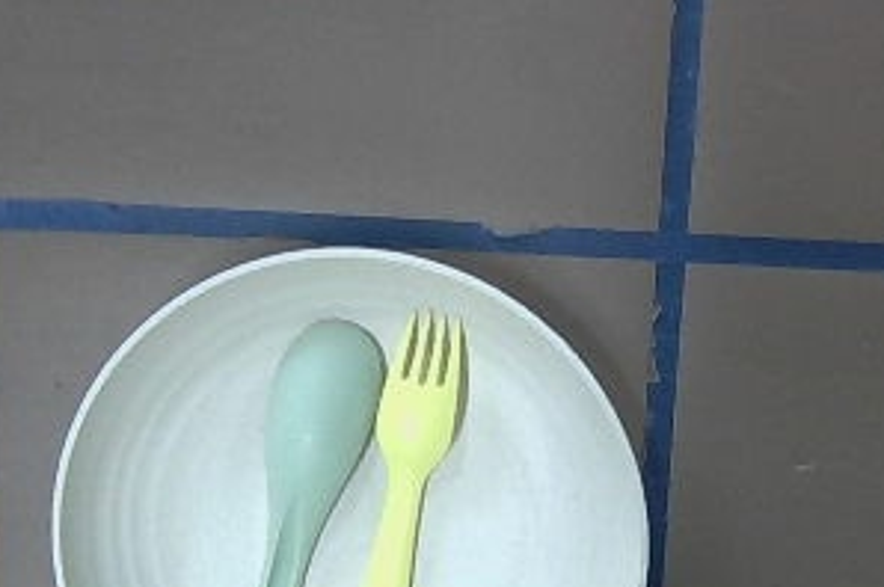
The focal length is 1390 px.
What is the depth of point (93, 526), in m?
0.47
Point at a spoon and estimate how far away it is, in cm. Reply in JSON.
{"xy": [321, 413], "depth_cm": 46.1}
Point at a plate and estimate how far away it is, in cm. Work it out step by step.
Pixel: (532, 549)
Edge pixels: (54, 539), (648, 539)
Size in the image = 648 - 54 = 594 px
Actual size: about 20.0 cm
Depth = focal length * actual size / size in the image = 1390 * 20.0 / 594 = 46.8 cm
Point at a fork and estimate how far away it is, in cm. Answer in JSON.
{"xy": [419, 401], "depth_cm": 46.2}
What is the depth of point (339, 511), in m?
0.49
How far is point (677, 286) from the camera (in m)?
0.47
